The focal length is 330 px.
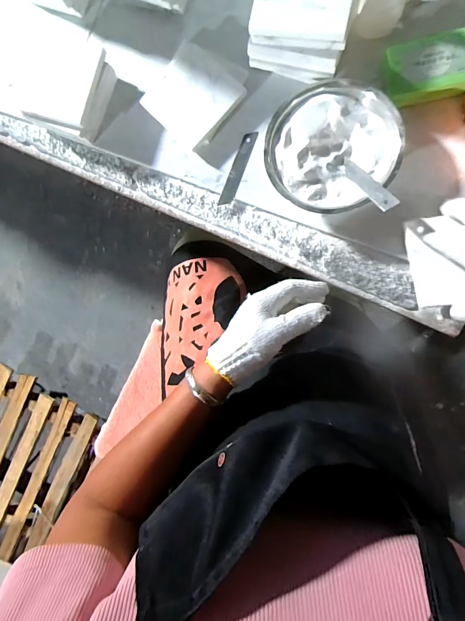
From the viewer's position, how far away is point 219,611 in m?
0.187

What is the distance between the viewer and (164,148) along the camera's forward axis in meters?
0.440

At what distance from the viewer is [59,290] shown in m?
1.277

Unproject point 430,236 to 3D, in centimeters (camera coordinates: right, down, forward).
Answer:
(21.0, -8.0, 35.1)

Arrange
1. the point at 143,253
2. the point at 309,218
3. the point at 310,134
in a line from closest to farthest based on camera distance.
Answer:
the point at 310,134, the point at 309,218, the point at 143,253

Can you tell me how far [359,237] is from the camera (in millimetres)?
403

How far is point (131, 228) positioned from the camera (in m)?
1.234

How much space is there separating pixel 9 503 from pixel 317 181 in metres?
1.308

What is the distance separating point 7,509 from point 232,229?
119.6 cm

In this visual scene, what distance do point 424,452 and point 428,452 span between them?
11mm

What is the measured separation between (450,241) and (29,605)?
1.496 ft

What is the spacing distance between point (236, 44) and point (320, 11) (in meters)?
0.128

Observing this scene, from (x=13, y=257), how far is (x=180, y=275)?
1.020 meters

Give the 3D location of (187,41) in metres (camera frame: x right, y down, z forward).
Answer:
(-0.060, -0.357, 0.425)

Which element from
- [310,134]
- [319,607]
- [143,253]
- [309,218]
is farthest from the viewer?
[143,253]

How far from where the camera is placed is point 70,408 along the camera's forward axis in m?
1.115

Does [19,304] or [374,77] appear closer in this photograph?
[374,77]

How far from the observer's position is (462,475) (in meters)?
1.099

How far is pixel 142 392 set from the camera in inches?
24.17

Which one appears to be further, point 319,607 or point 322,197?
point 322,197

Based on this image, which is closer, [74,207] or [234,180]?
[234,180]

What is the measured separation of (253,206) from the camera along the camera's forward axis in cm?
43.0

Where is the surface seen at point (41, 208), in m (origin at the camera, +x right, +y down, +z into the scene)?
(-0.723, -0.388, 1.243)
